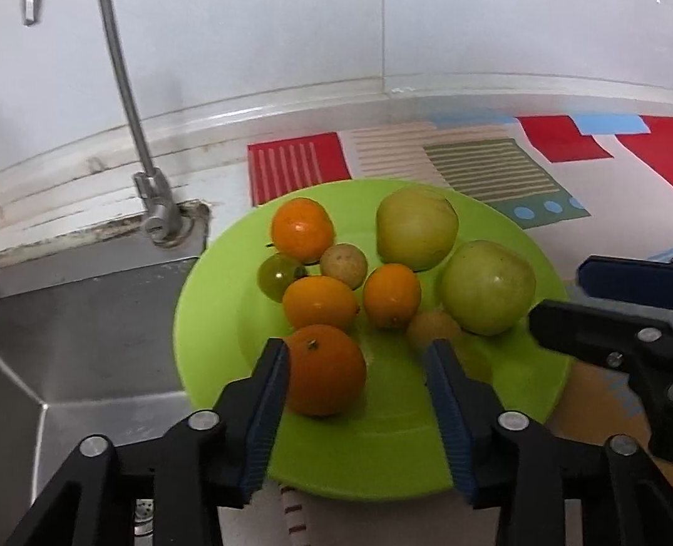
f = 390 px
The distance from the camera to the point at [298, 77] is thirty-three centimetres.
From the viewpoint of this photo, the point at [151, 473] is seven centimetres away.
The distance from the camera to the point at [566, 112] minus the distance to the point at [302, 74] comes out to six centimetres.
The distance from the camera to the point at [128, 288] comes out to twenty-nine centimetres.
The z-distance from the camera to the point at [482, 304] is seventeen centimetres.
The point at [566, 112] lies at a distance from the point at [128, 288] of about fifty-two centimetres.
